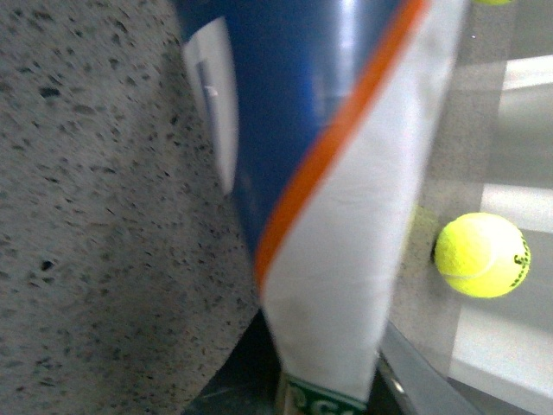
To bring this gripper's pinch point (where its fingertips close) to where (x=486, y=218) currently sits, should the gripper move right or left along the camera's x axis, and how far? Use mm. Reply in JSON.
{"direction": "right", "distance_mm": 161}

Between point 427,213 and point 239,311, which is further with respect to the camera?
point 427,213

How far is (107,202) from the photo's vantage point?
10.0cm

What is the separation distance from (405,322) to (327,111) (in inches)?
10.37

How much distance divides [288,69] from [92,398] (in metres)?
0.111

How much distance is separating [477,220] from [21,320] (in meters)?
0.295

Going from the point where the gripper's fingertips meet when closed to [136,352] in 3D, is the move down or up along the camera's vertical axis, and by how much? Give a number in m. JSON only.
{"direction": "down", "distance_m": 0.024}

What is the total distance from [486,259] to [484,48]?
0.702ft

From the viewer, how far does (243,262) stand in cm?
14.2

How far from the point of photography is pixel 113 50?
0.096 m

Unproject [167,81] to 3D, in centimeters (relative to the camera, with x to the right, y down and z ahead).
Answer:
(-3.5, -4.1, 10.8)

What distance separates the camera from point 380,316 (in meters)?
0.057

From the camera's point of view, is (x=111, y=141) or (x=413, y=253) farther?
(x=413, y=253)

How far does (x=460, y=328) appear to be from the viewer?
41.6 cm

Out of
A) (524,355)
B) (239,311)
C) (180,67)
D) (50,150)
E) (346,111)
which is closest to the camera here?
(346,111)

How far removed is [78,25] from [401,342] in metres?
0.110

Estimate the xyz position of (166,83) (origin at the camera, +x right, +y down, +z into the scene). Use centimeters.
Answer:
(-3.5, -4.1, 10.8)

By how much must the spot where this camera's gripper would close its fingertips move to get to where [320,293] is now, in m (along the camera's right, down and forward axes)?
(-0.001, -0.010, -0.046)

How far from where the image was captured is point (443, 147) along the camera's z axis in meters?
0.286

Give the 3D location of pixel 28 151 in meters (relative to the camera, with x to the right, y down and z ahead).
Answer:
(-0.062, -0.015, 0.085)

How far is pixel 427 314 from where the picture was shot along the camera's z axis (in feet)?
1.005

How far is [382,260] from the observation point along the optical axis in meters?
0.054

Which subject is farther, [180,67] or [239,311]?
[239,311]

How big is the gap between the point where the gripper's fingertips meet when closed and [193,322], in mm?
51

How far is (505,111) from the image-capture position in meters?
0.402

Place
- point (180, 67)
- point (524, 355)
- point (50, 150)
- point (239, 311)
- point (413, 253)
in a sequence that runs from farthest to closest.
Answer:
point (524, 355) → point (413, 253) → point (239, 311) → point (180, 67) → point (50, 150)

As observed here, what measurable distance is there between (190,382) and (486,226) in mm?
245
